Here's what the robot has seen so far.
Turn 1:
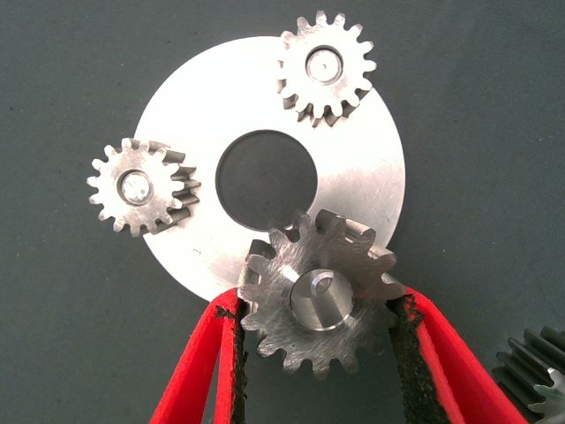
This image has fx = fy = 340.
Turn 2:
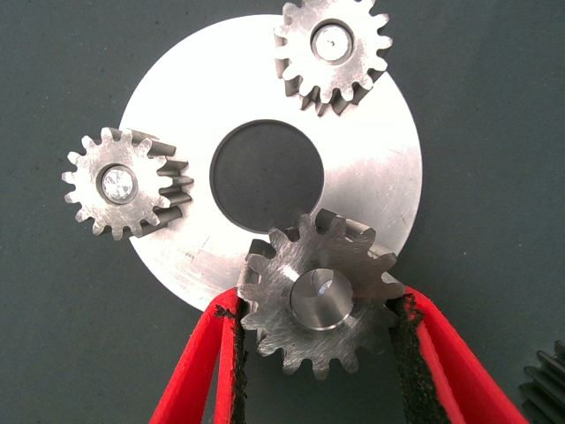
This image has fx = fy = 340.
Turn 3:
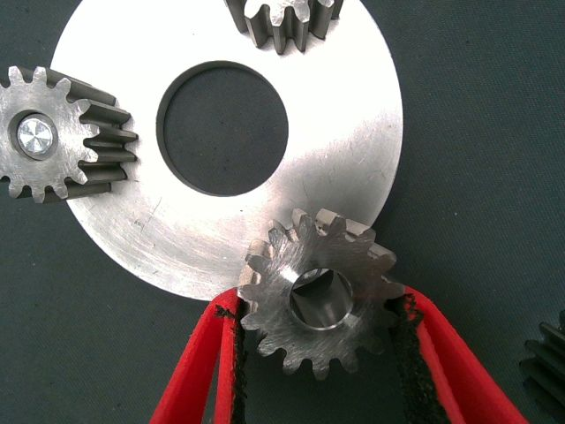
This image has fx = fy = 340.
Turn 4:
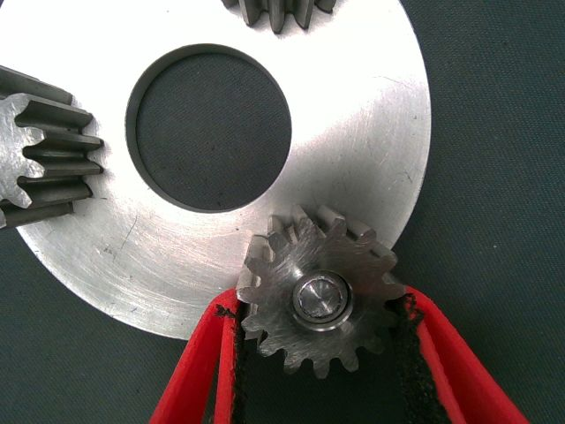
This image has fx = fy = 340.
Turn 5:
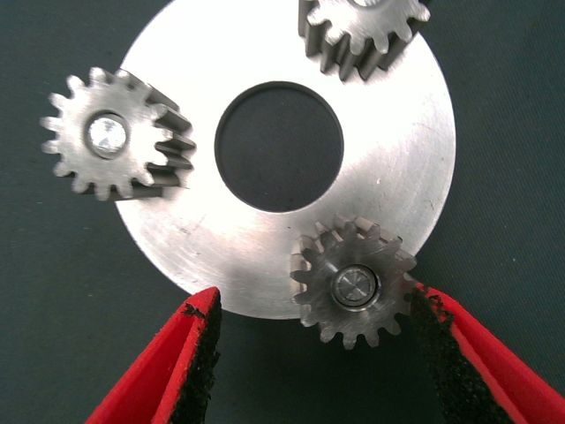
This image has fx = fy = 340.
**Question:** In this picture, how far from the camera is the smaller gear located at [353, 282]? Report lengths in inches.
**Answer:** 3.9

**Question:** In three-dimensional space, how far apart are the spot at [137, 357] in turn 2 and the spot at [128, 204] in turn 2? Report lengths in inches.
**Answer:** 3.4

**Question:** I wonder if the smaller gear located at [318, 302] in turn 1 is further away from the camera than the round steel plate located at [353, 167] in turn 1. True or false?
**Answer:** False.

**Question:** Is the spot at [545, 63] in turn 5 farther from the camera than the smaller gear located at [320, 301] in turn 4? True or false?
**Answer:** True.

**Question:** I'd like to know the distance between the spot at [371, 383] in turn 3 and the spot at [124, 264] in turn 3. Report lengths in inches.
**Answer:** 4.7

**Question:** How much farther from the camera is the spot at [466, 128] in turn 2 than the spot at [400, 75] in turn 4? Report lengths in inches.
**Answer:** 2.0

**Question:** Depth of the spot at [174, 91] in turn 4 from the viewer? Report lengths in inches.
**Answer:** 4.2

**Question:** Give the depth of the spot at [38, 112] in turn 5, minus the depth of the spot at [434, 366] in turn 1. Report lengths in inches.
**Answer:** 2.7

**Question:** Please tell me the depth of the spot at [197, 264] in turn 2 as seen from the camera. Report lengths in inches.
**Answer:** 6.0

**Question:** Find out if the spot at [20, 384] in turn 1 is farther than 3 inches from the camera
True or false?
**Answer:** True.

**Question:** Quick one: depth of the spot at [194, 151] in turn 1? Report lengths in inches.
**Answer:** 6.4

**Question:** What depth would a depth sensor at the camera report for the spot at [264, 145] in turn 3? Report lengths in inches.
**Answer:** 5.2

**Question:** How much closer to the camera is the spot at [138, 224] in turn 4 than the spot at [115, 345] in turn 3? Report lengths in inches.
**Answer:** 1.7

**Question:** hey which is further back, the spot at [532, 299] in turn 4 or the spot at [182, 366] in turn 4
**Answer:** spot at [532, 299] in turn 4

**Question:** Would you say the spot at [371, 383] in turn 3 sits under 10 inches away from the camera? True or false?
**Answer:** True.

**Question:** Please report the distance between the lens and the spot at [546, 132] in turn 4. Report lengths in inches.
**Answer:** 4.5

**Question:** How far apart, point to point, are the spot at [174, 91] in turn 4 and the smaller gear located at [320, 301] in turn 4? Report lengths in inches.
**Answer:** 3.0

